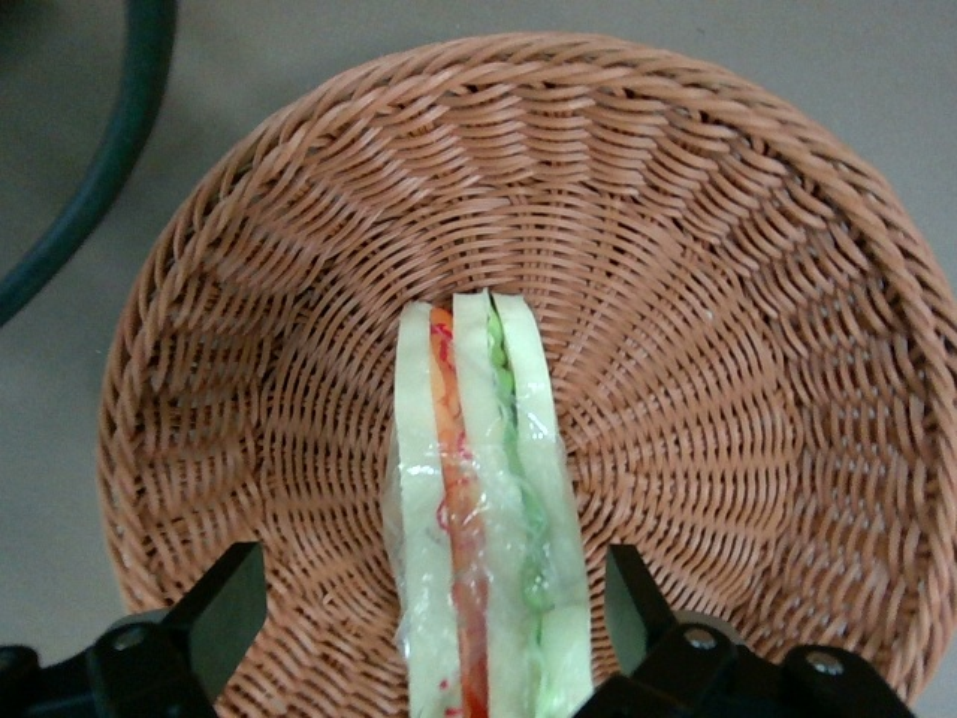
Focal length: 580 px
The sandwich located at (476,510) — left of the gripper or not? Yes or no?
no

